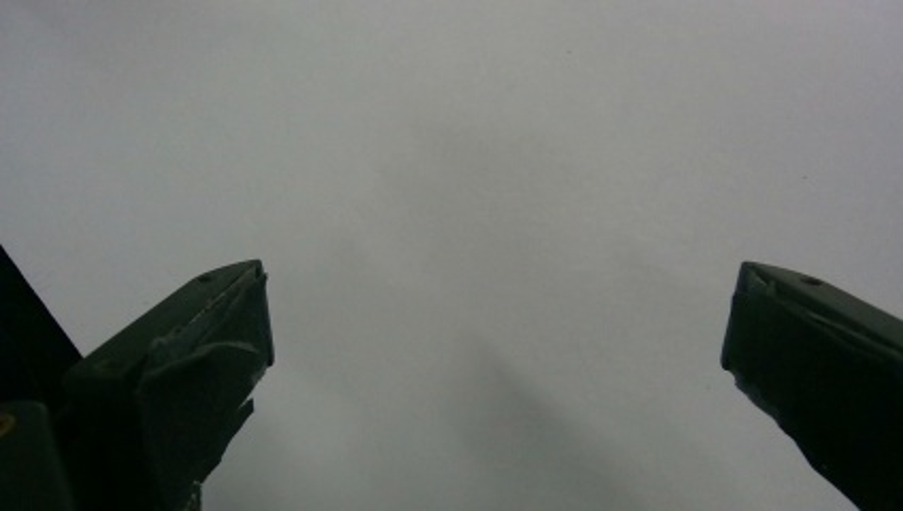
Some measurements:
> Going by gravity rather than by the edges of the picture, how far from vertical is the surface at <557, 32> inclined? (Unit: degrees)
Around 90°
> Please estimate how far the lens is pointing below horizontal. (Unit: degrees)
Around 62°
